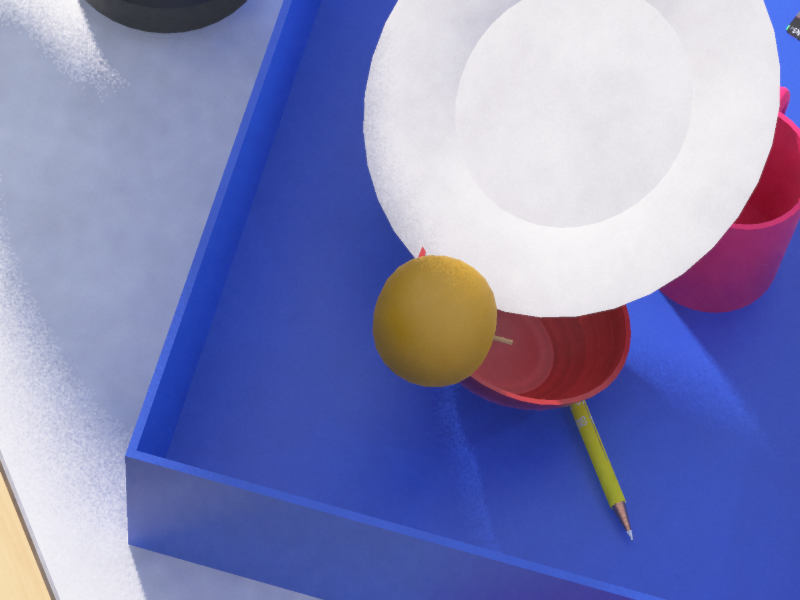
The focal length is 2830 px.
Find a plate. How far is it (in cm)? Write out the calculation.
Pixel: (570, 139)
Edge pixels: (367, 158), (766, 158)
Size in the image = 766 - 367 = 399 px
True size ≈ 22.5 cm
Depth = focal length × true size / size in the image = 2830 × 22.5 / 399 = 159.6 cm
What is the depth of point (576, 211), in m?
1.510
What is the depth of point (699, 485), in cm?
155.6
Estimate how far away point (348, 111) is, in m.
1.646
